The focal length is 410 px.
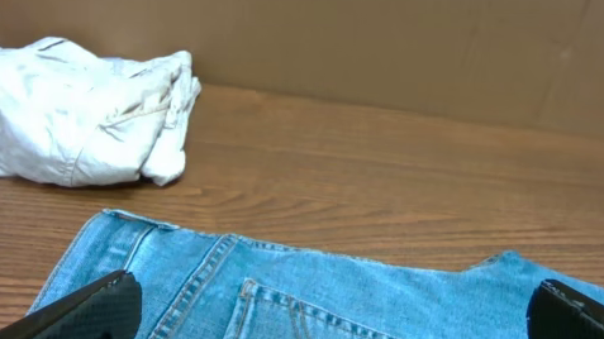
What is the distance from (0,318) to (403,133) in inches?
17.68

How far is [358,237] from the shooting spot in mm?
368

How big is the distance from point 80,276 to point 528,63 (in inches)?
23.44

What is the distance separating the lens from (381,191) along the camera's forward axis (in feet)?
1.417

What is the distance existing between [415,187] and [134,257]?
282 mm

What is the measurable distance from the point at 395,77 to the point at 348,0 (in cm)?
13.1

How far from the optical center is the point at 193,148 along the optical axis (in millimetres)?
461

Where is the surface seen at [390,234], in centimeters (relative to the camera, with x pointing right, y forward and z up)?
(8.2, 37.4, -5.9)

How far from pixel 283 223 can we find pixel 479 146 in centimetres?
32.4

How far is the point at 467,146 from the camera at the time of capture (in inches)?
21.43

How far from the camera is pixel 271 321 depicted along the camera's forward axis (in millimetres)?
271

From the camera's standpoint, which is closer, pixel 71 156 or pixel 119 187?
pixel 71 156

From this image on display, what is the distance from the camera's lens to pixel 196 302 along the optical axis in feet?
0.922

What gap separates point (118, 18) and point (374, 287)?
49.9 cm

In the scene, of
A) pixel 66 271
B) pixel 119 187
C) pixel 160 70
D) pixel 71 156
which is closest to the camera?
pixel 66 271

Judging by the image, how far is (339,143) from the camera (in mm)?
510

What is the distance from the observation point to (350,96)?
61.4 cm

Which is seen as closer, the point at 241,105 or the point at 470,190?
the point at 470,190

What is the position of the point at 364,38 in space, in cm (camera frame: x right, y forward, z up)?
(8.7, 56.1, 18.3)

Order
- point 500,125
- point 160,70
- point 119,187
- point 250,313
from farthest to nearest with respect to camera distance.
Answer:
point 500,125 → point 160,70 → point 119,187 → point 250,313

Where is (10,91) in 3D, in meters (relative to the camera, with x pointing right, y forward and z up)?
(-0.265, 0.395, 0.072)

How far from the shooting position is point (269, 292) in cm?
29.2
